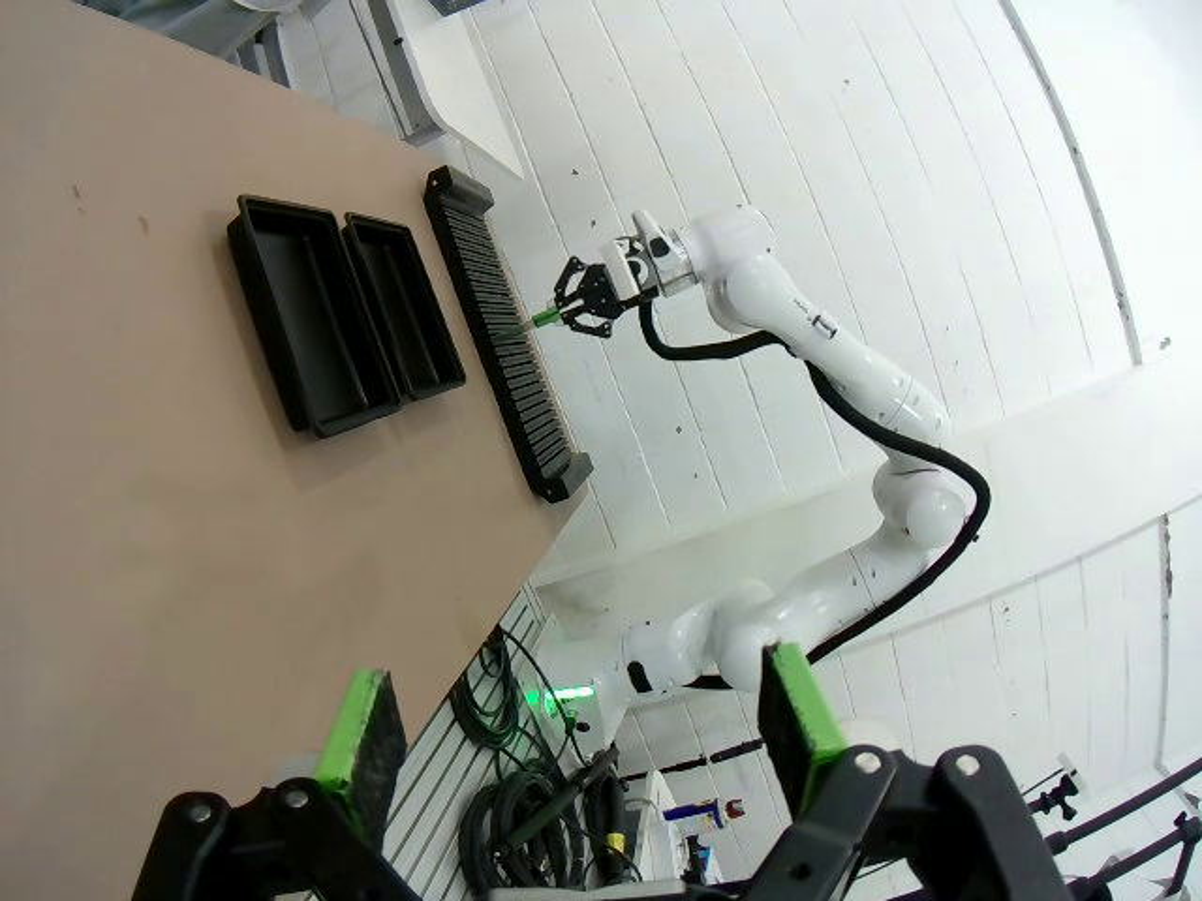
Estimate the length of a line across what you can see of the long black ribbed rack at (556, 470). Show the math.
True size ≈ 46.9 cm
Edges: (445, 168), (567, 495)
Size in the image = √((567 - 445)² + (495 - 168)²) = 349 px
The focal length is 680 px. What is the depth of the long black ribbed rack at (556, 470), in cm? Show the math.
Depth = focal length · true size / size in the image = 680 · 46.9 / 349 = 91.4 cm
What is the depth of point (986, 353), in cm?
188.5
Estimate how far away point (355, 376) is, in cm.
55.1
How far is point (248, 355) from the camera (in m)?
0.427
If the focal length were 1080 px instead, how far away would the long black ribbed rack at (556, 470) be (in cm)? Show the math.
Depth = focal length · true size / size in the image = 1080 · 46.9 / 349 = 145.1 cm
